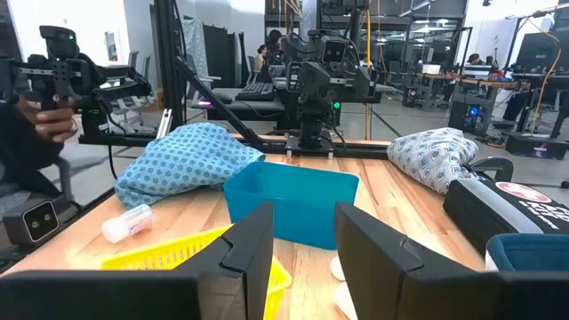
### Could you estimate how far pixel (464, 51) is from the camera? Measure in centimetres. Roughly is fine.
About 462 centimetres.

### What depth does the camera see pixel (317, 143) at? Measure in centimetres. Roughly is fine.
About 76 centimetres.

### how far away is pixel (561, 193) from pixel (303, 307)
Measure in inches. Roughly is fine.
About 131 inches.

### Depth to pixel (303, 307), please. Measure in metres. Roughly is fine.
About 0.30 metres.

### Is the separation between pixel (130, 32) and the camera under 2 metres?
Nope.

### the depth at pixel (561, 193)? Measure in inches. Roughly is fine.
About 100 inches.

